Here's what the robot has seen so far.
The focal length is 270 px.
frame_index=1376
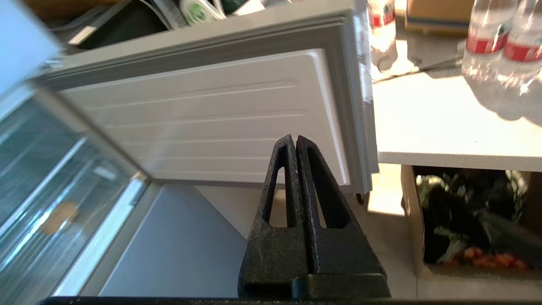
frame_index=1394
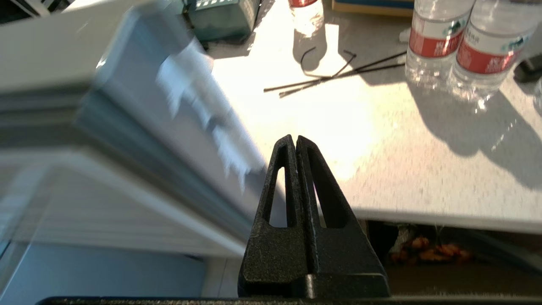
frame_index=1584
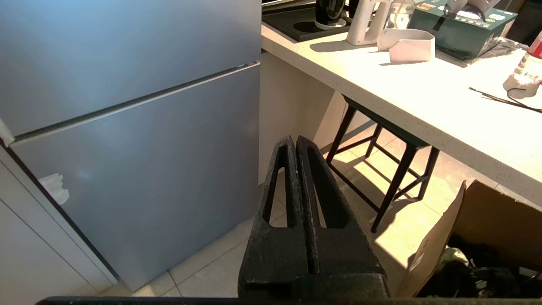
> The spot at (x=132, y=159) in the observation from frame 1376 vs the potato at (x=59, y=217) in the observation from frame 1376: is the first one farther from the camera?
yep
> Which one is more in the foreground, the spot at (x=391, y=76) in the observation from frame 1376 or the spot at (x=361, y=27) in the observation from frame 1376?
Should be the spot at (x=361, y=27) in the observation from frame 1376.
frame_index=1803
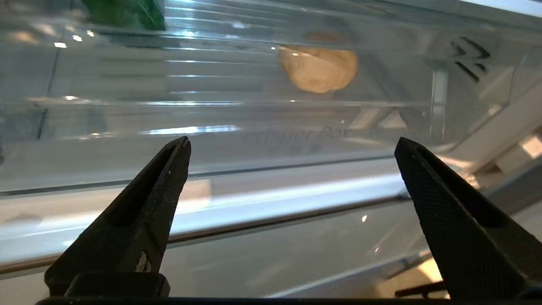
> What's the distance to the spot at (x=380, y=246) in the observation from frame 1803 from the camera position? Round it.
29 cm from the camera.
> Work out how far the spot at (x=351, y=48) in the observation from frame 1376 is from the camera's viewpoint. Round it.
About 33 cm from the camera.
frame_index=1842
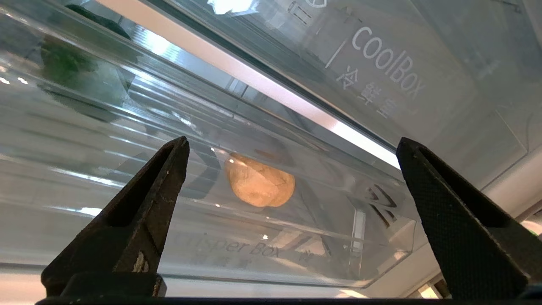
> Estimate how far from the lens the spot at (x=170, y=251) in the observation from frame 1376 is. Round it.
81 cm or so.
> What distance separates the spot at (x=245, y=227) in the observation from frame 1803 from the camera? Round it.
About 27 cm.
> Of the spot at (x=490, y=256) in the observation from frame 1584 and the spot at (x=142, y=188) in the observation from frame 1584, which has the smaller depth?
Should be the spot at (x=142, y=188) in the observation from frame 1584.
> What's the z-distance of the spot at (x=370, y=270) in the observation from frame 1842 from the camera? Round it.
Somewhere near 30 cm.
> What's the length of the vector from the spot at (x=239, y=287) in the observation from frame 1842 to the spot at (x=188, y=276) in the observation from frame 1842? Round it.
5 cm
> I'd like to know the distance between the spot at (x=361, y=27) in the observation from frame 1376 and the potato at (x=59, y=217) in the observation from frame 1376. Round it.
roughly 71 cm
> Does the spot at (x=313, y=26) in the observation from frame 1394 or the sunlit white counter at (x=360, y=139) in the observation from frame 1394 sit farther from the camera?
Farther: the spot at (x=313, y=26) in the observation from frame 1394
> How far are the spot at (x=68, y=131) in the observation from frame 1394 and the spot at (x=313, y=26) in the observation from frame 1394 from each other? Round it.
Close to 57 cm.
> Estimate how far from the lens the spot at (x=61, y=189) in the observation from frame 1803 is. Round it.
That's 19 cm.
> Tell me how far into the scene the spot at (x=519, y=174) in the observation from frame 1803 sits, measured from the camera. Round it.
About 26 cm.
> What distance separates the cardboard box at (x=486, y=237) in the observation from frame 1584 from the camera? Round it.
Around 109 cm.
